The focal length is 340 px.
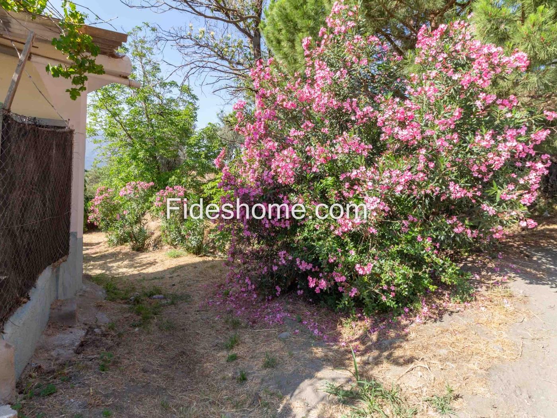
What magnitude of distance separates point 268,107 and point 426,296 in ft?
9.88

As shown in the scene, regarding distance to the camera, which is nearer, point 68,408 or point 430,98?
point 68,408

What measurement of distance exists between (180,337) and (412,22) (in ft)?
18.5

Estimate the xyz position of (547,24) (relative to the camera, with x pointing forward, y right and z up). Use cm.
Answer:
(357, 280, 192)

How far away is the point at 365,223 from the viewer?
3529 millimetres

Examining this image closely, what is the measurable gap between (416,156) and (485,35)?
1.91m

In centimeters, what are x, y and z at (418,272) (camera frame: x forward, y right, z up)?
(355, 145, -66)

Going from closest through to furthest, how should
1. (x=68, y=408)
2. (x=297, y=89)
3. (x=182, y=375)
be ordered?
(x=68, y=408)
(x=182, y=375)
(x=297, y=89)

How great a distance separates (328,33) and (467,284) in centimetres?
330

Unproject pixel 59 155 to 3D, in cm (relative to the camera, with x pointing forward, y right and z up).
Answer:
(354, -226, 55)

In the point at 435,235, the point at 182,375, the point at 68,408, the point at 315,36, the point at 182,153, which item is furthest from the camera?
the point at 182,153

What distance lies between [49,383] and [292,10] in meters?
6.42

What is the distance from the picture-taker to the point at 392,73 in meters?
4.15

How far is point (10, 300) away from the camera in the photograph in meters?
2.44

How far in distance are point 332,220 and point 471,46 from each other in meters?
2.19

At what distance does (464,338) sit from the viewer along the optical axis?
3.24 m

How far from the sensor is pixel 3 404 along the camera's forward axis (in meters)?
2.14

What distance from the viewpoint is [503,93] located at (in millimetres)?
4312

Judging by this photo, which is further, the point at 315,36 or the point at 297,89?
the point at 315,36

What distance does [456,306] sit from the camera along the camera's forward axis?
373cm

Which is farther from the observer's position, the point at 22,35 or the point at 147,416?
the point at 22,35

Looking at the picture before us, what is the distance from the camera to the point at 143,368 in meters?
3.04

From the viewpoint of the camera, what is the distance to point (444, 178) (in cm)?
330
